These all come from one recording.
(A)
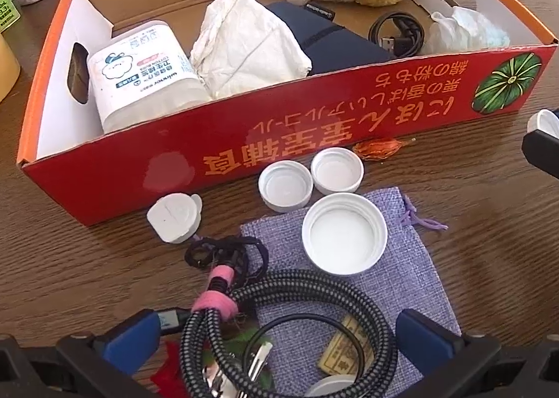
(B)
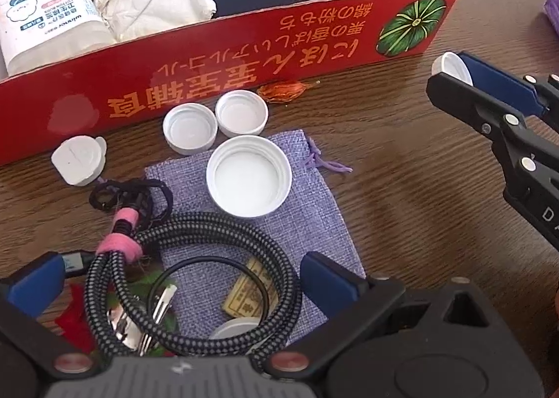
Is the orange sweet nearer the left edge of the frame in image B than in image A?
Yes
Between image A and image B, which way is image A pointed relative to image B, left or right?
Left
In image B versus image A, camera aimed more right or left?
Right
